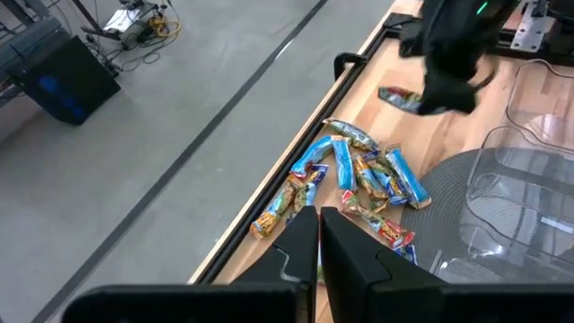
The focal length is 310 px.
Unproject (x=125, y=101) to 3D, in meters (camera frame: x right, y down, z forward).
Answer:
(-1.257, -0.464, 2.393)

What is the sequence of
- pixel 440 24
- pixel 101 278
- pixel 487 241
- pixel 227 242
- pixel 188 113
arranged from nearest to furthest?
1. pixel 440 24
2. pixel 487 241
3. pixel 227 242
4. pixel 101 278
5. pixel 188 113

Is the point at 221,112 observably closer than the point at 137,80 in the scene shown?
Yes

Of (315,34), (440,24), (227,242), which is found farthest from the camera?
(315,34)

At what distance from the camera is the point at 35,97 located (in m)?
2.126

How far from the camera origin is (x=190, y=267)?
57.93 inches

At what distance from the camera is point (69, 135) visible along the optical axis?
7.572ft

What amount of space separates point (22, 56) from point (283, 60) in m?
1.819

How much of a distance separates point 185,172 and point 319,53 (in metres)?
1.233

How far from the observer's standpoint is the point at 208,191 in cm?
171.3

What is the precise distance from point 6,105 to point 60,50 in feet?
3.833

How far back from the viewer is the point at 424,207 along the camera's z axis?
20.42 inches

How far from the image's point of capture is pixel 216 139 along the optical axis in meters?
1.931

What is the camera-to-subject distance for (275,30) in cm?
248.0

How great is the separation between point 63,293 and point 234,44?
79.17 inches

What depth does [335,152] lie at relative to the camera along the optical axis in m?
0.603

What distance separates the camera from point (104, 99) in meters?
2.424

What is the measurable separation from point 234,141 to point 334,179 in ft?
4.481

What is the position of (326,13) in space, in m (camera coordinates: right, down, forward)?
(0.313, -1.175, 2.445)

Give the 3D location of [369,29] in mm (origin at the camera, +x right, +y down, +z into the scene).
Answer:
(595, -945, 2202)

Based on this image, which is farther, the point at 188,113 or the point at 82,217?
the point at 188,113

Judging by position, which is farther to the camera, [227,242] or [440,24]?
[227,242]

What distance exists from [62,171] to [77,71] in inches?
28.61
